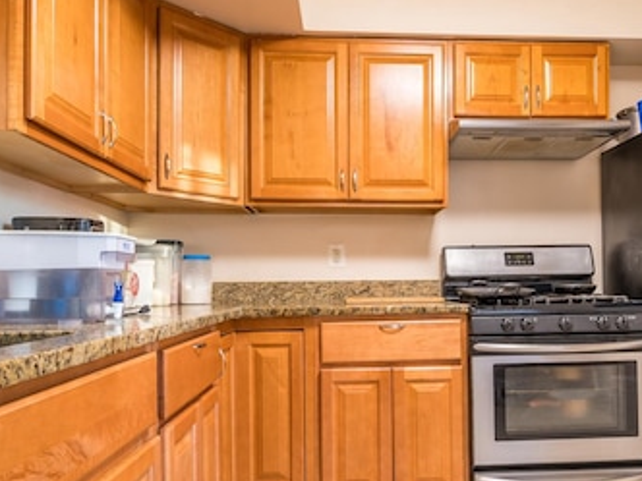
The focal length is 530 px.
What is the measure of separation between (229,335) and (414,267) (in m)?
1.05

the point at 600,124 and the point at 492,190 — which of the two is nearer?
the point at 600,124

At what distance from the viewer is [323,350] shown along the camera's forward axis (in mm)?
2069

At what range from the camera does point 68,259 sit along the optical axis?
59.6 inches

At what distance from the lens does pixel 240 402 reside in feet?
6.76

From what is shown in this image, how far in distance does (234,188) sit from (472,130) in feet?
3.45

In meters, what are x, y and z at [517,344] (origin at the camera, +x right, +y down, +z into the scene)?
(0.77, 0.41, 1.96)

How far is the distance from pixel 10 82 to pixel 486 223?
2.05 metres

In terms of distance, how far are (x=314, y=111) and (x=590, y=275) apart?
5.05 ft

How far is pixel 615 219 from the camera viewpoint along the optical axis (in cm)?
247

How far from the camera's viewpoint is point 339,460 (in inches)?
79.9

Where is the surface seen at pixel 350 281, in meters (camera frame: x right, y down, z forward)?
(0.17, 0.21, 2.65)

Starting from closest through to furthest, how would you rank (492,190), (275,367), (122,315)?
(122,315) < (275,367) < (492,190)

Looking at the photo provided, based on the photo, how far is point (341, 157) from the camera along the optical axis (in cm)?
240

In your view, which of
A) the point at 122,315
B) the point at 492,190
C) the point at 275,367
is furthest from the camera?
the point at 492,190

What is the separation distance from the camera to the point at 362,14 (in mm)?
2430

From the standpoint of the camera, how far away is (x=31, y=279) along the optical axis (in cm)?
149

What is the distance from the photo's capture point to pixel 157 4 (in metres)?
2.23

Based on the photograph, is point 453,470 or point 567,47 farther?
point 567,47

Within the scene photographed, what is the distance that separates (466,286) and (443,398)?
24.3 inches

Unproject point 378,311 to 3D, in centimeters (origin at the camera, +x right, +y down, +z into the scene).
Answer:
(23, 29, 205)

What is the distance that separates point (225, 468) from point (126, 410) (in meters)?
0.97

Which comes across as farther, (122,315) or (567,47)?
(567,47)
